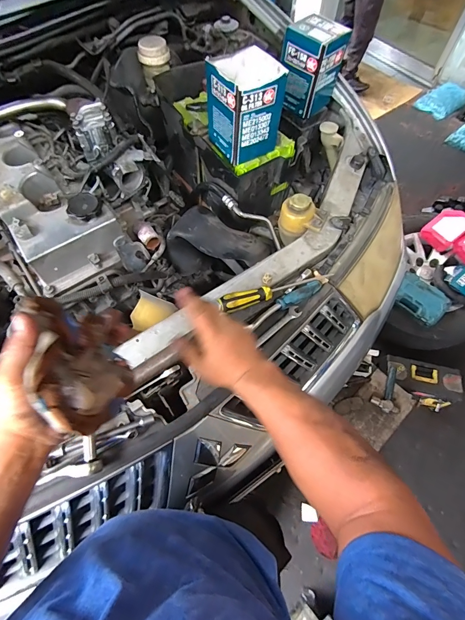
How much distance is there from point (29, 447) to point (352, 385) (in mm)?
1286

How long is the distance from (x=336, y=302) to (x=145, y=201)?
580mm

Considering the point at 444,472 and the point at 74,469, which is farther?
the point at 444,472

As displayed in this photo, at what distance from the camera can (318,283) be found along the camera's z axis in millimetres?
640

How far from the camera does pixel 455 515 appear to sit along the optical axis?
1.389m

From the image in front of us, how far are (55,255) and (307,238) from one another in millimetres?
504

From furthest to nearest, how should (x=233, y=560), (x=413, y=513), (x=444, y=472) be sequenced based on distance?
(x=444, y=472), (x=233, y=560), (x=413, y=513)

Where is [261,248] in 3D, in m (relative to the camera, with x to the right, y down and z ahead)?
(0.071, -0.152, 0.786)

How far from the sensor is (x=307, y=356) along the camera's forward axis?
0.681 m

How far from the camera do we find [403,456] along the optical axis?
1.513m

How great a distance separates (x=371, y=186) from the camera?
2.550 ft

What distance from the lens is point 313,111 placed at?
797 mm

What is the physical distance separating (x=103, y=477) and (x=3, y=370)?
11.92 inches

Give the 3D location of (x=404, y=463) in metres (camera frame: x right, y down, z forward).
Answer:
(0.807, 0.722, 1.499)

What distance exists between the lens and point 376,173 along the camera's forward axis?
30.89 inches

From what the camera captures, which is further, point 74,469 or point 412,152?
point 412,152

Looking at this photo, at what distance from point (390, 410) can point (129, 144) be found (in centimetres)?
131.1

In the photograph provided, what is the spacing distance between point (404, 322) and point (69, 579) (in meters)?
1.618

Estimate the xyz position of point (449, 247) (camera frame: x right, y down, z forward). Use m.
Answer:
(1.109, -0.320, 1.632)

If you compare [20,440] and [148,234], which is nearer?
[20,440]

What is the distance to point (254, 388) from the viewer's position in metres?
0.410

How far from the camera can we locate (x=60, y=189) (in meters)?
0.697

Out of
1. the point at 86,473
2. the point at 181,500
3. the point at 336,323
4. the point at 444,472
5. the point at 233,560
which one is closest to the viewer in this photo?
the point at 233,560
